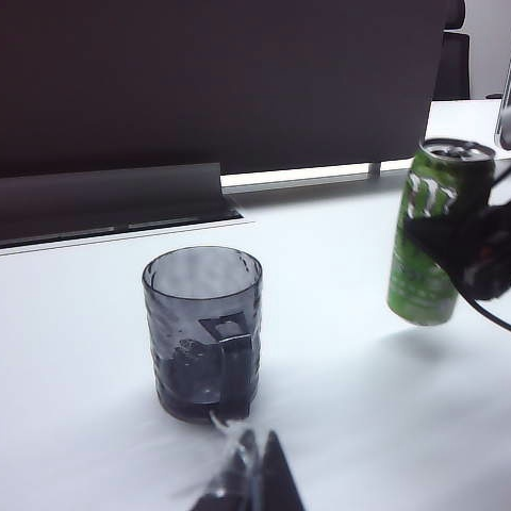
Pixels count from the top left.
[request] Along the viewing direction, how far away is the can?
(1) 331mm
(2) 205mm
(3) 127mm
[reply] 1
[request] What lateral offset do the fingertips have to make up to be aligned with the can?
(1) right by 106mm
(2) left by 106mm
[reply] 1
